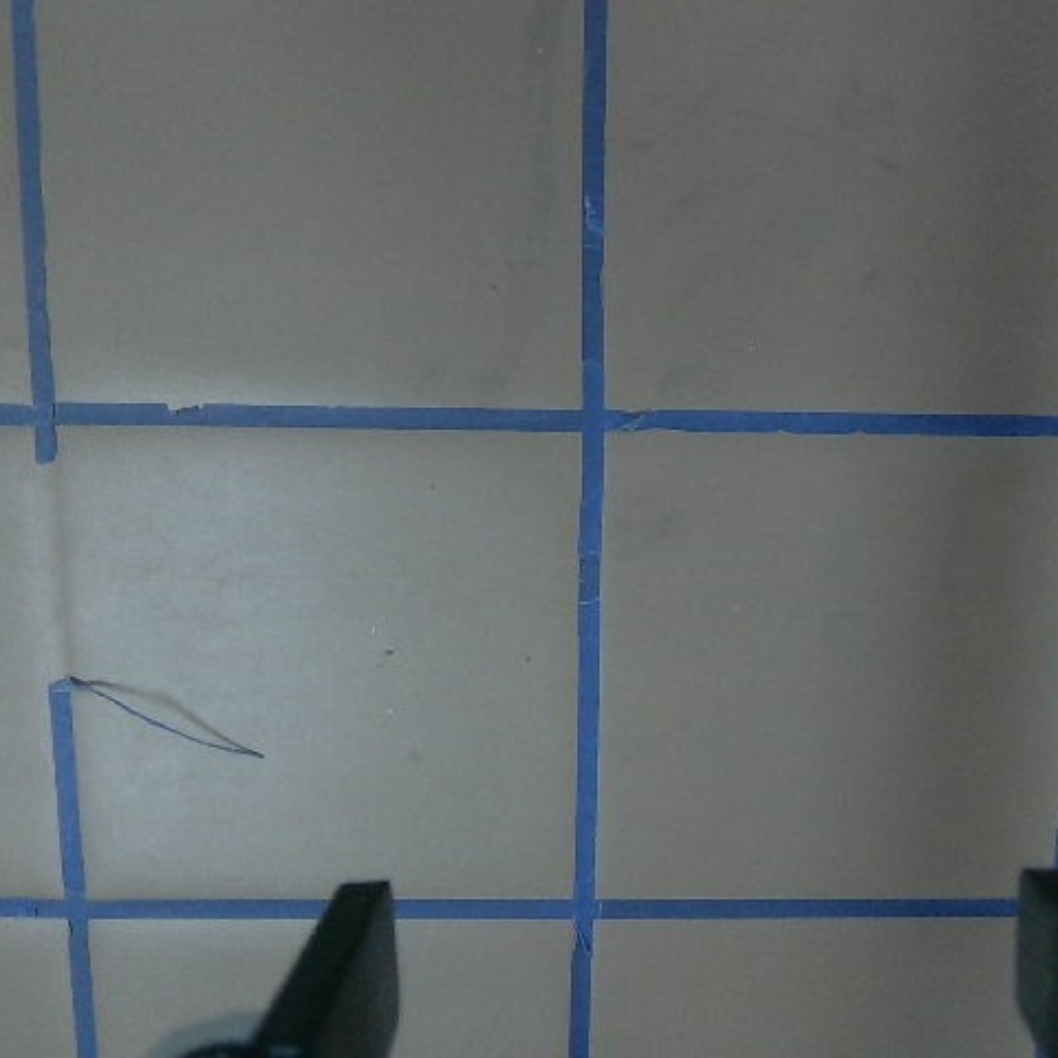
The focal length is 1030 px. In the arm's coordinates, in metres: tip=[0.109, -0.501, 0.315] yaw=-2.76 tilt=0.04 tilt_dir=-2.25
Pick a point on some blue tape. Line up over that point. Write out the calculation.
Blue tape: pixel (38, 342)
Spot straight below the gripper: (627, 590)
Gap right in the picture ≈ -0.258 m
Gap up in the picture ≈ 0.121 m
Picture right, in the arm's axes = (cos(yaw), sin(yaw)) = (cos(-2.76), sin(-2.76)) = (-0.928, -0.372)
Picture up, in the arm's axes = (-sin(yaw), cos(yaw)) = (0.372, -0.928)
Move = gap right · picture right + gap up · picture up = -0.258 · (-0.928, -0.372) + 0.121 · (0.372, -0.928) = (0.284, -0.016) m
Target = tip + move = (0.109, -0.501) + (0.284, -0.016) = (0.393, -0.517) m
Distance to move = √(0.284² + (-0.016)²) = 0.284 m
Lined up before the move (within 0.02 m)? 0.284 ≥ 0.02, so no
